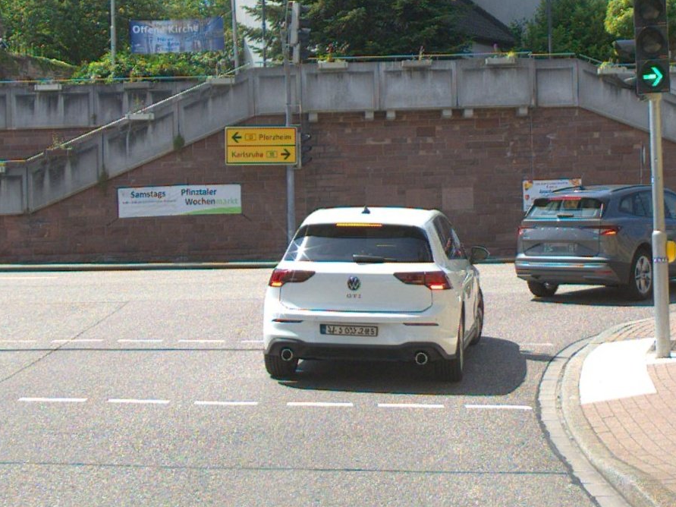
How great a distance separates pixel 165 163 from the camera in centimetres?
3497

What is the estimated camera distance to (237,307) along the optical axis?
1773cm

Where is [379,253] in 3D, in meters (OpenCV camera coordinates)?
(0.34, 0.00, 10.05)

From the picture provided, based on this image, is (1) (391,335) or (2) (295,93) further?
(2) (295,93)

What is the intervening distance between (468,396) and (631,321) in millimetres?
5912

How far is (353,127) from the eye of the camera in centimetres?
3505

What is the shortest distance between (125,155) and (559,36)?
18.7 meters

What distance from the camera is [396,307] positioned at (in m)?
10.1

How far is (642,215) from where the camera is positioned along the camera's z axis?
17.8m

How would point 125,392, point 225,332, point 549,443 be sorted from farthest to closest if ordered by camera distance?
point 225,332 → point 125,392 → point 549,443

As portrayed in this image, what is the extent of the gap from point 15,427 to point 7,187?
27422 mm

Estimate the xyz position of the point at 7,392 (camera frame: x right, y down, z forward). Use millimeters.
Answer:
(-2680, 1072, 10008)

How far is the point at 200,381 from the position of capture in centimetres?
1070

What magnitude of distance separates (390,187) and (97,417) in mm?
26533

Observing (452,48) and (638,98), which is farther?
(452,48)

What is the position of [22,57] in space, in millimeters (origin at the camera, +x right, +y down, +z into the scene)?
(-12793, -7573, 49509)

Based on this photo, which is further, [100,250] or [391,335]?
[100,250]

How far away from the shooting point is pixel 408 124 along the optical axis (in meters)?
35.1

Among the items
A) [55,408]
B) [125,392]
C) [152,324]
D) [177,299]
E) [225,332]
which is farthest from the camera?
[177,299]

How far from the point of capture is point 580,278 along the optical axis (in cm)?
1755

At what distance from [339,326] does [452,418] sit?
5.30ft

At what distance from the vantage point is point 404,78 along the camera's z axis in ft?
113

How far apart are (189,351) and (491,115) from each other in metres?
23.7
